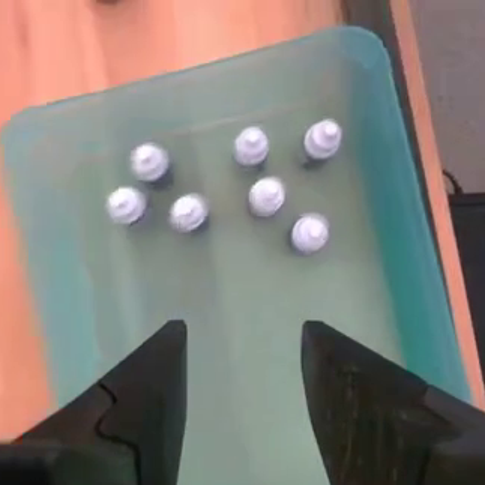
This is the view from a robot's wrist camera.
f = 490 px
If I'm looking into the lens and want the small white-capped bottle at (125, 204) moved next to the white cap at (266, 195), do I move it to my left or right?
(A) right (B) left
B
In the camera's image, would moving the white cap at (266, 195) straight to the left head it toward the small white-capped bottle at (125, 204)?
(A) yes (B) no
A
